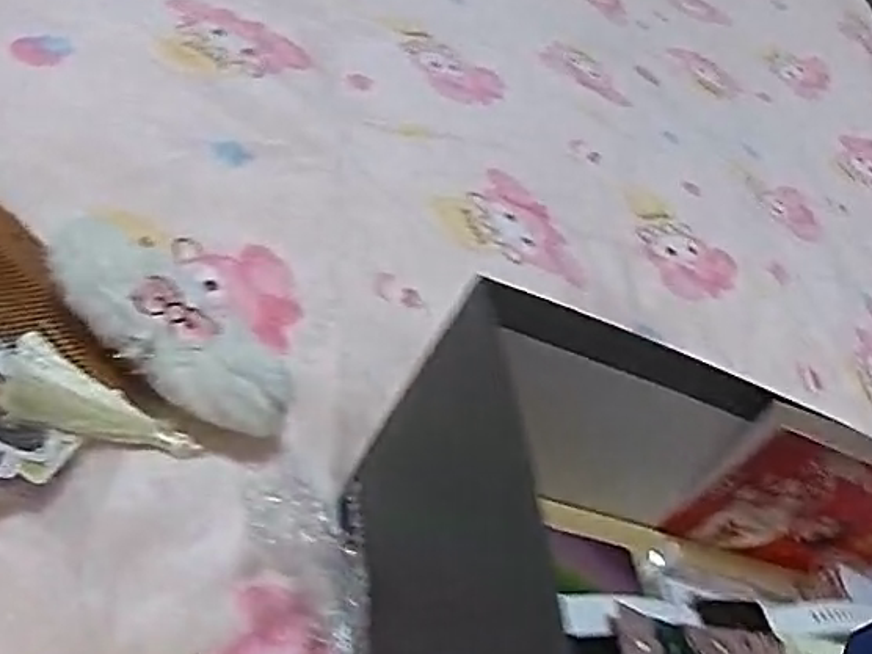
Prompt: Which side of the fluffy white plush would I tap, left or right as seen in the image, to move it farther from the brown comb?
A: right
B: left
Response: B

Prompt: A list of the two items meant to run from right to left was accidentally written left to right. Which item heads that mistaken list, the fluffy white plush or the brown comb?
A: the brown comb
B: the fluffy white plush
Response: A

